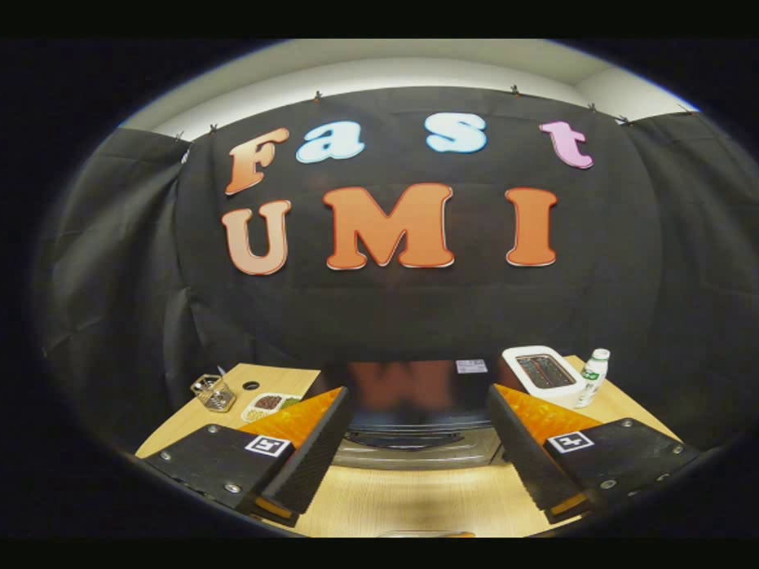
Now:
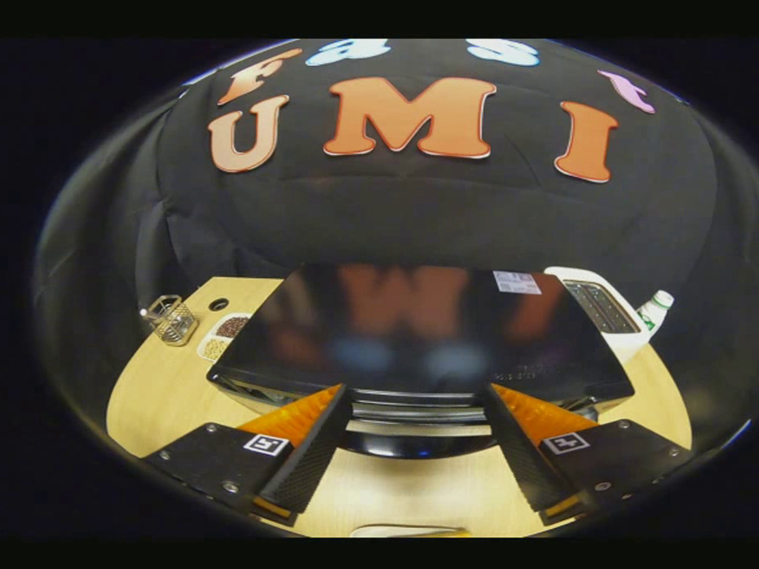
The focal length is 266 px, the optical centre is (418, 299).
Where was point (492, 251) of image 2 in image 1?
[468, 340]
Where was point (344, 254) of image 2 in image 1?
[348, 349]
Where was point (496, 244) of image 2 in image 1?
[470, 334]
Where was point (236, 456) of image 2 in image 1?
on the gripper
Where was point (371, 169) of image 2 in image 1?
[365, 282]
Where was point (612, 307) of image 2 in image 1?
[557, 369]
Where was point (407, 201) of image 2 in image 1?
[395, 305]
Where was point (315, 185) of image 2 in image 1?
[322, 293]
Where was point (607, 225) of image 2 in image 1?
[561, 298]
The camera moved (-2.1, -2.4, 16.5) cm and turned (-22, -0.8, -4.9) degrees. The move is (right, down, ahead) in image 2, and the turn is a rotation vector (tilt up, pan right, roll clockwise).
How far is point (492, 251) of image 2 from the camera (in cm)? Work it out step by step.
Match in image 1: (468, 340)
Lens distortion: too large to triangulate
Depth ~ 64.8 cm
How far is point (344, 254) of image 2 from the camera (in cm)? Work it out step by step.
Match in image 1: (348, 349)
Lens distortion: too large to triangulate
Depth ~ 69.5 cm
